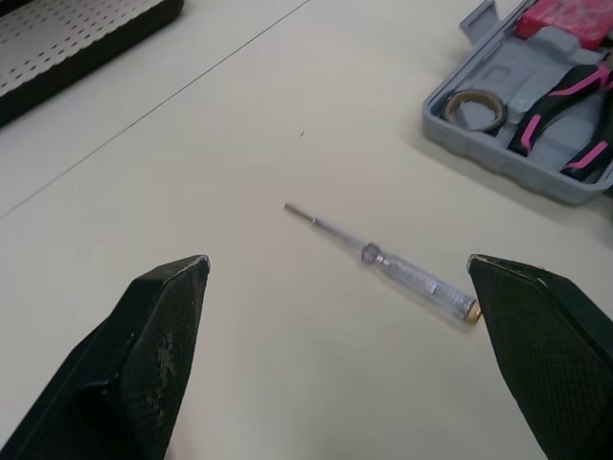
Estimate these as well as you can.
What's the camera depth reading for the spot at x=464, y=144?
~24.4 centimetres
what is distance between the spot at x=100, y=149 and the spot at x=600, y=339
~35.0 centimetres
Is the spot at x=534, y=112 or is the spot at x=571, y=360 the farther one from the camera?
the spot at x=534, y=112
